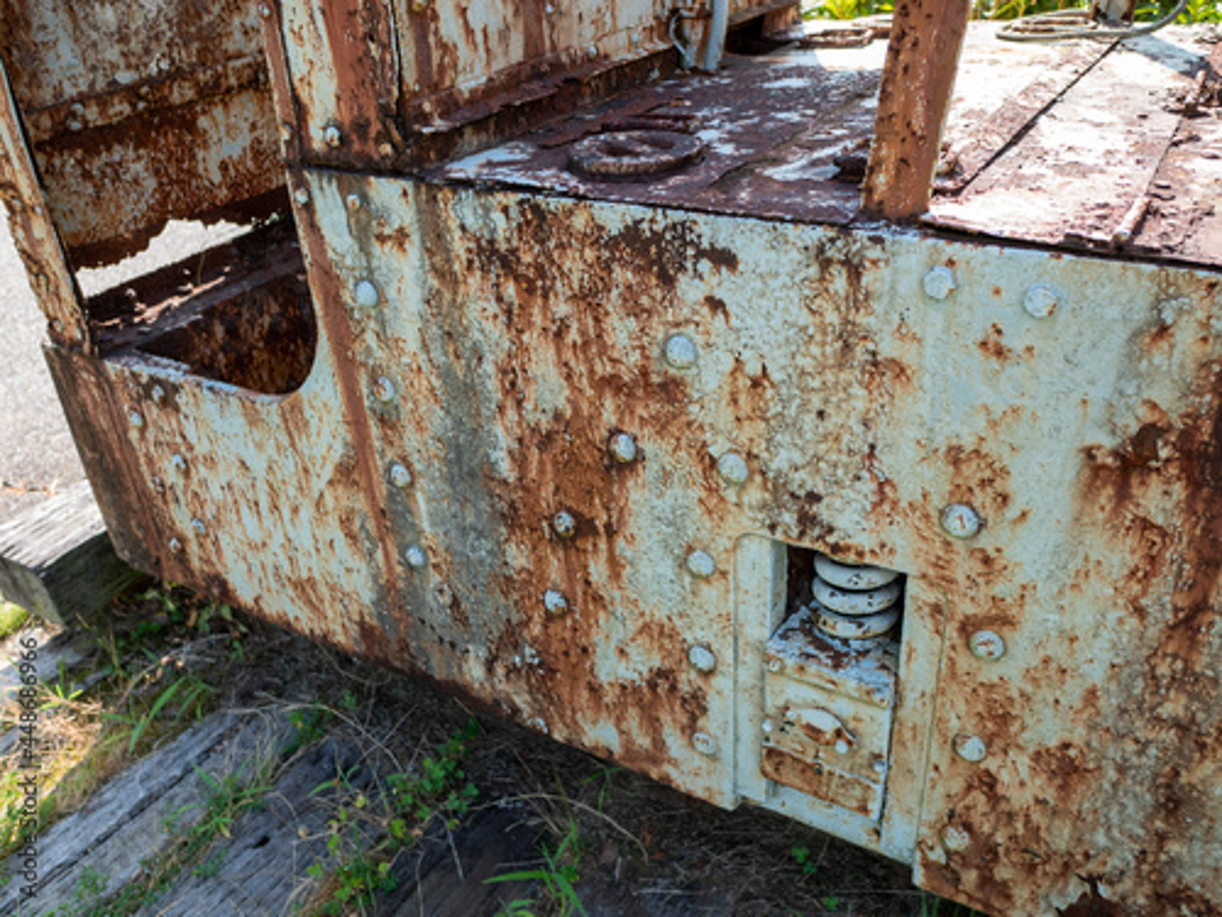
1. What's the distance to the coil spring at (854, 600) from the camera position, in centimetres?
approx. 212.2 centimetres
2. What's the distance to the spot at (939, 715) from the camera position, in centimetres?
approx. 209.4 centimetres
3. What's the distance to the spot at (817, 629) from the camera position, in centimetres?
approx. 221.5 centimetres
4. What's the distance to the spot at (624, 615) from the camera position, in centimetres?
approx. 232.3 centimetres
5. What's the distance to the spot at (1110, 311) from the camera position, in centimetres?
approx. 175.9 centimetres
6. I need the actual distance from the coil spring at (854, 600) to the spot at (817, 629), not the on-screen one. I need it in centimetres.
approx. 11.2 centimetres
